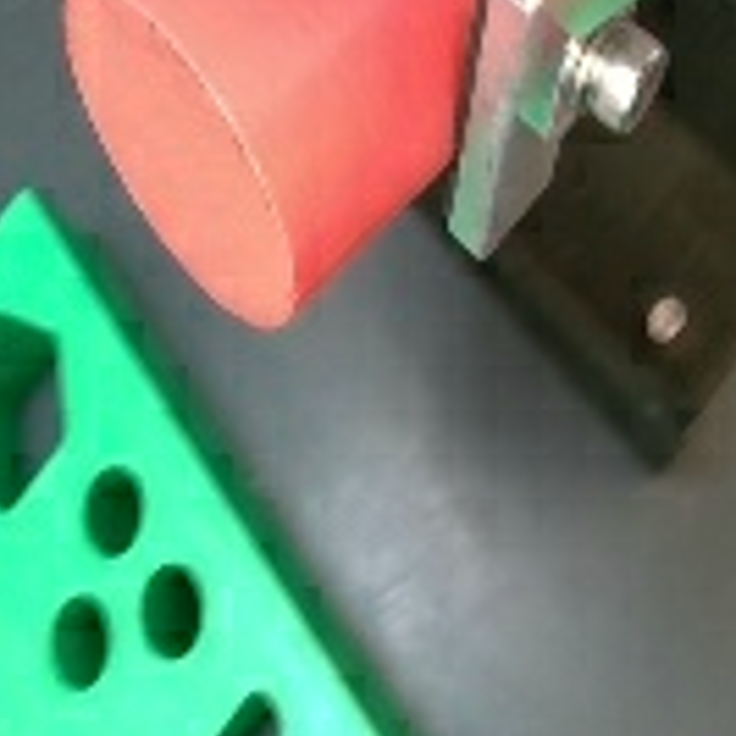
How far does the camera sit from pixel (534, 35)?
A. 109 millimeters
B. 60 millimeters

A.

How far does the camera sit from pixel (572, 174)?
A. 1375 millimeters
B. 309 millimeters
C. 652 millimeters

B.

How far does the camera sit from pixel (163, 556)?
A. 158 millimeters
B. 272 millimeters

B.

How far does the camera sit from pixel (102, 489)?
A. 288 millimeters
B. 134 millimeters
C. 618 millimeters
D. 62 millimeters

A.

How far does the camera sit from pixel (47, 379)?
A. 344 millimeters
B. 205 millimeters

A.

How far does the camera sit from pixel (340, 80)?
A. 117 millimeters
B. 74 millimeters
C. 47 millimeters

A.

